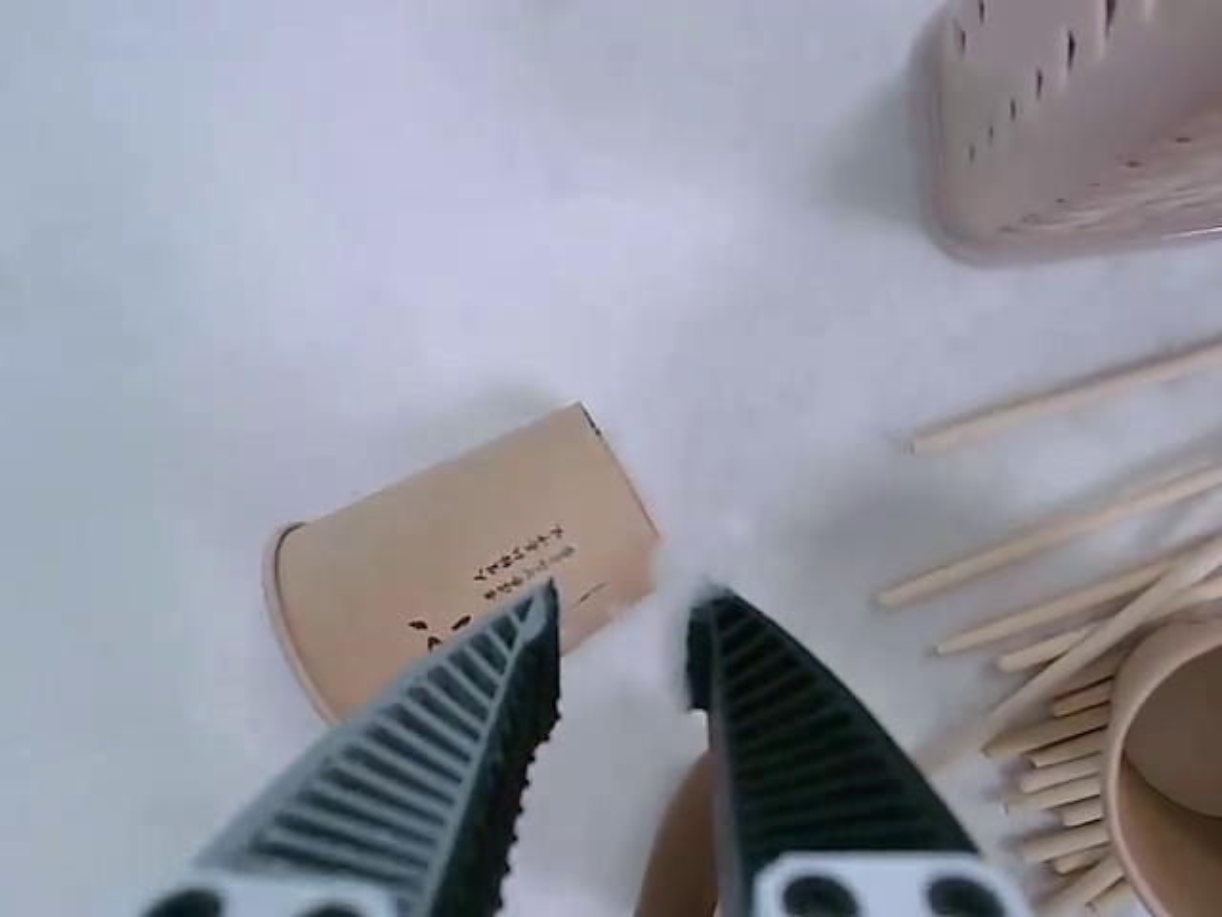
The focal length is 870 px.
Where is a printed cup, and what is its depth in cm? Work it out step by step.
Location: (461, 562)
Edges: (285, 649), (640, 498)
Span in the image = √((640 - 285)² + (649 - 498)²) = 386 px
Physical span ≈ 8.4 cm
Distance = focal length × physical span / span in the image = 870 × 8.4 / 386 = 18.9 cm
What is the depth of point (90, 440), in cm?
26.0
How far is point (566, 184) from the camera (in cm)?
24.0
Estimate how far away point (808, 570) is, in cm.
24.6
